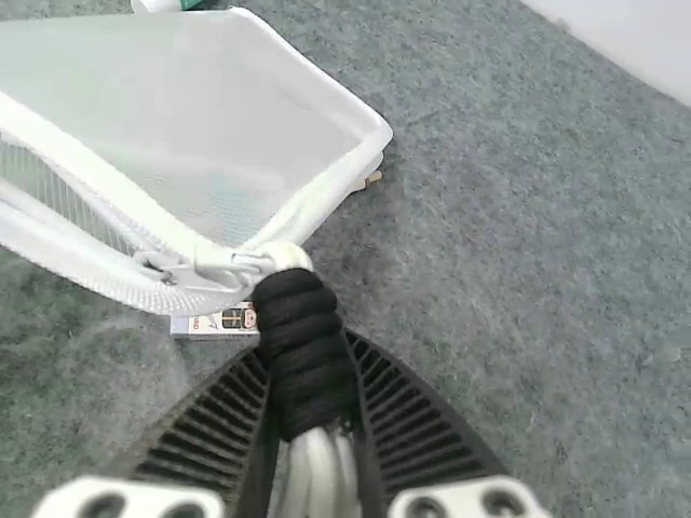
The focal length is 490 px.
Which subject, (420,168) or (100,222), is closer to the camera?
(100,222)

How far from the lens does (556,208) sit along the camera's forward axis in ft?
1.02

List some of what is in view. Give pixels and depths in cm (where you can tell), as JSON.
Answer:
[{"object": "black zipper pull cord", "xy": [294, 325]}, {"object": "metal slider", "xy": [162, 261], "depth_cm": 11.8}, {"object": "small printed block", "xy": [221, 322], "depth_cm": 23.9}]

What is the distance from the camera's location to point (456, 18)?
0.36 metres

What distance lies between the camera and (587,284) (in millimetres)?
295

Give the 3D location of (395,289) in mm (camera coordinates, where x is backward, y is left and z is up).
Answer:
(-269, -22, -17)

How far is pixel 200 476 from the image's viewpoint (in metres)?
0.08

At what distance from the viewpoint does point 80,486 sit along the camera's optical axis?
0.07 metres

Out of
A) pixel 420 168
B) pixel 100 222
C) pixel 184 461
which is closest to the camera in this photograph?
pixel 184 461

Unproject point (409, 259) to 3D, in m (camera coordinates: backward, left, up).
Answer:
(-0.278, -0.031, 0.000)

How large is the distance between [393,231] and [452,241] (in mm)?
36

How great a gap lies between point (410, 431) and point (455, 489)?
1.7 centimetres

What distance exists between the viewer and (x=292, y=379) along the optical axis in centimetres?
10.9

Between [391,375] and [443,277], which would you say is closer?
[391,375]

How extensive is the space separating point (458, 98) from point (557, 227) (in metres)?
0.11

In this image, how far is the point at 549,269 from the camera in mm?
293

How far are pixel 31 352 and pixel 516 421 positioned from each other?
0.778ft

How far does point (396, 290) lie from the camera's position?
0.27 m
